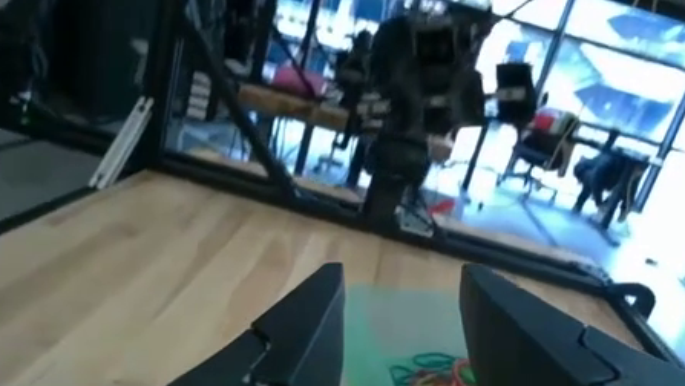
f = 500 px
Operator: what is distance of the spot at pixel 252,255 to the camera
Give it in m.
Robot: 0.590
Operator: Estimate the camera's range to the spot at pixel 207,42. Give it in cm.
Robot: 72.5
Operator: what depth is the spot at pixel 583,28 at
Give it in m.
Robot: 4.133
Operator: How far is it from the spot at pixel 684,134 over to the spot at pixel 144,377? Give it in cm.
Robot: 480.7
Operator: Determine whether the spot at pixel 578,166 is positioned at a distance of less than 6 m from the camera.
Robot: yes
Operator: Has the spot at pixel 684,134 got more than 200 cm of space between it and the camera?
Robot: yes
